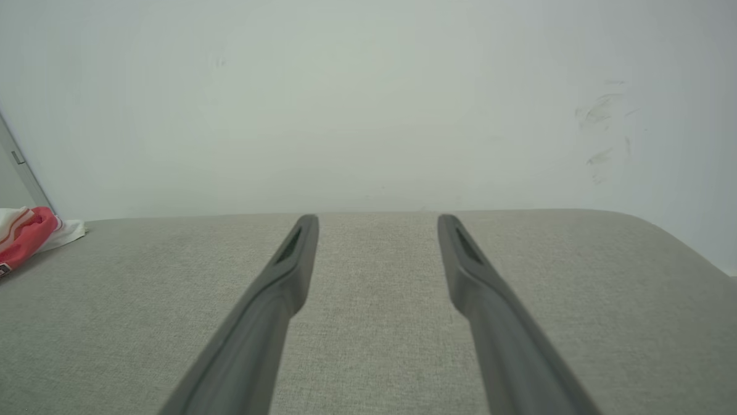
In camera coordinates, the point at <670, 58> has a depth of 49.3 cm.
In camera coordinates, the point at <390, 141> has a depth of 63.3 cm.
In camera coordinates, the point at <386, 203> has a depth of 69.6 cm.
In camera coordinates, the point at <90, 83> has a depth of 66.6 cm.
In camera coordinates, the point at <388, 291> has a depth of 30.5 cm.
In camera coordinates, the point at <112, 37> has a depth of 61.6 cm.
